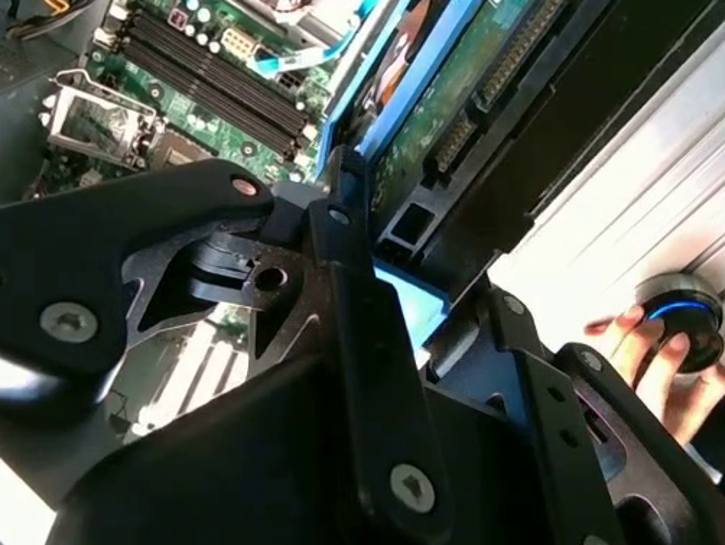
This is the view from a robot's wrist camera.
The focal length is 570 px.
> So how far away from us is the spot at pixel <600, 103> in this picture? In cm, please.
10.0 centimeters
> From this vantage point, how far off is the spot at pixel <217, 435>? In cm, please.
6.6 centimeters
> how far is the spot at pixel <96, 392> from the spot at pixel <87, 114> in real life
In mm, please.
389 millimeters
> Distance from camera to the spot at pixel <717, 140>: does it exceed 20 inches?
no
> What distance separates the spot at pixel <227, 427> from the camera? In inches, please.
2.7 inches
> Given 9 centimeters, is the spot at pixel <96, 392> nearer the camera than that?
yes
